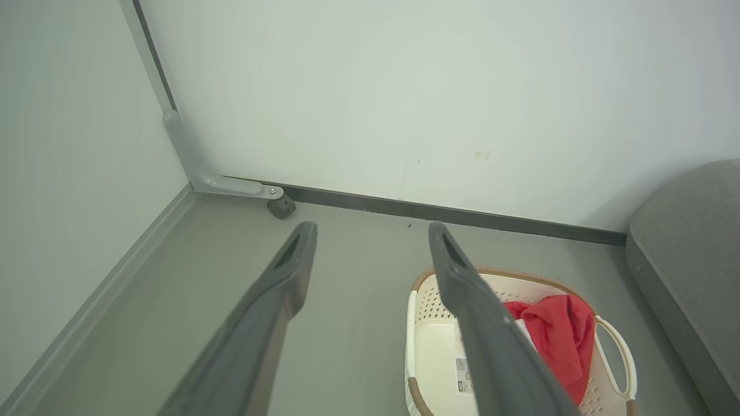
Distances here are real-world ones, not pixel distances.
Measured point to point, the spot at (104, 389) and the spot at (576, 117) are 94.2 centimeters apart.
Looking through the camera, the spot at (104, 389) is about 41.5 centimeters away.
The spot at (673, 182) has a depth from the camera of 55.1 centimeters.
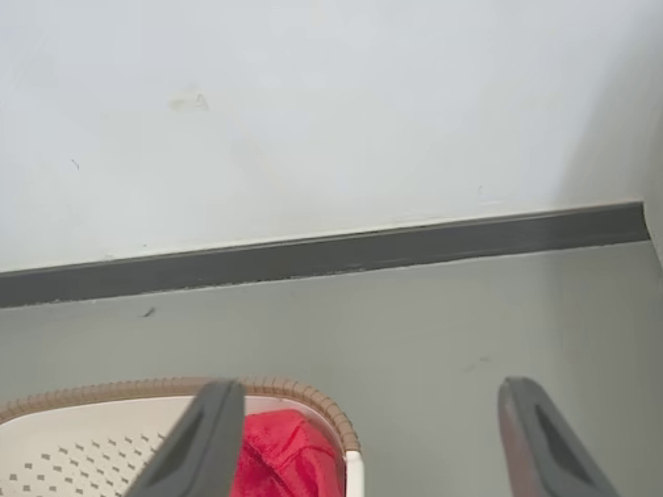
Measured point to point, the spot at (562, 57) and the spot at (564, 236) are 17.3 centimeters apart.
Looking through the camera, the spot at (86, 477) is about 49.3 centimeters away.
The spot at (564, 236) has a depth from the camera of 61.8 centimeters.
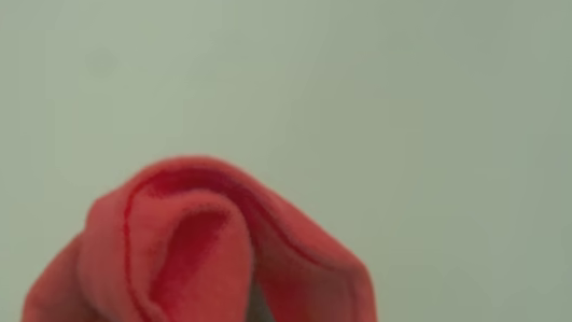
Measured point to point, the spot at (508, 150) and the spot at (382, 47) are 23.7 centimeters apart.
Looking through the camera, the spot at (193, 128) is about 55.4 centimeters away.
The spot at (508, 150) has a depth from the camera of 74.6 centimeters.
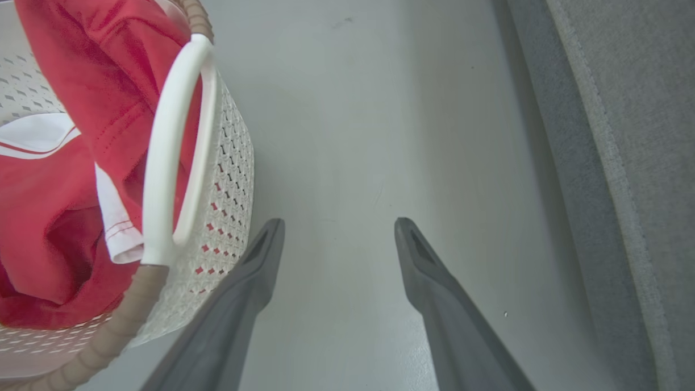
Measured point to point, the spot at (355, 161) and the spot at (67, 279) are 24.5 centimeters apart.
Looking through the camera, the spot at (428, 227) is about 26.0 centimeters away.
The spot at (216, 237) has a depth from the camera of 17.0 centimeters.
